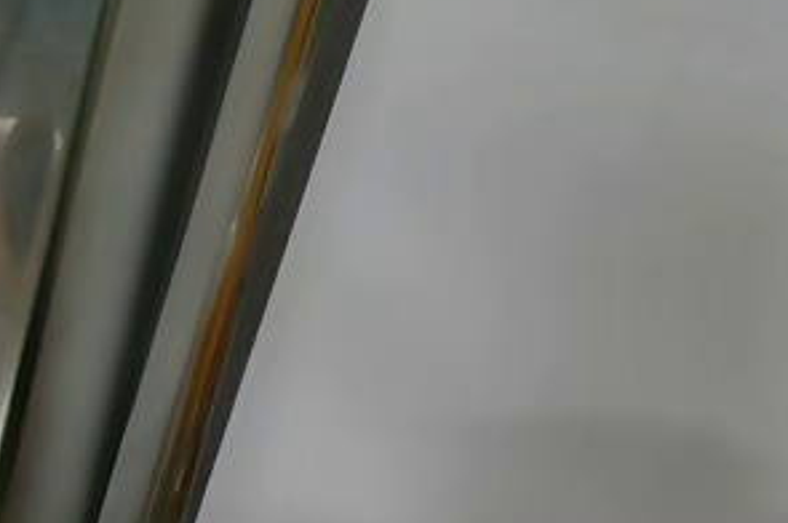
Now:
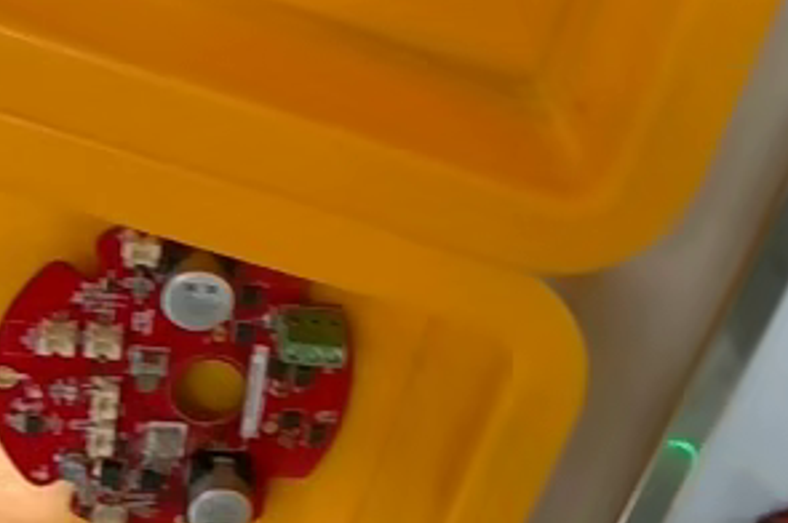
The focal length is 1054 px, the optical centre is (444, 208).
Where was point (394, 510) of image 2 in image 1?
out of view
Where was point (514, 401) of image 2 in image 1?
out of view
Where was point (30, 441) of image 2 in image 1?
out of view
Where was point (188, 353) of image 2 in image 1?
out of view
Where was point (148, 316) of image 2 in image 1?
out of view
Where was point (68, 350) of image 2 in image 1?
out of view
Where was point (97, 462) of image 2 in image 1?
out of view
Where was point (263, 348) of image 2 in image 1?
out of view
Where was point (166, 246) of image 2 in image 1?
out of view
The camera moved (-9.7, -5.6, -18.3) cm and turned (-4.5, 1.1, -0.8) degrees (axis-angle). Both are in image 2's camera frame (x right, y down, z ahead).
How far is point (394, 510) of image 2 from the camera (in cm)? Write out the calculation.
In image 1: out of view, so can't triangulate
Depth by eye ≈ 27.6 cm
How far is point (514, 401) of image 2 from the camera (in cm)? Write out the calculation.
In image 1: out of view, so can't triangulate
Depth by eye ≈ 21.3 cm
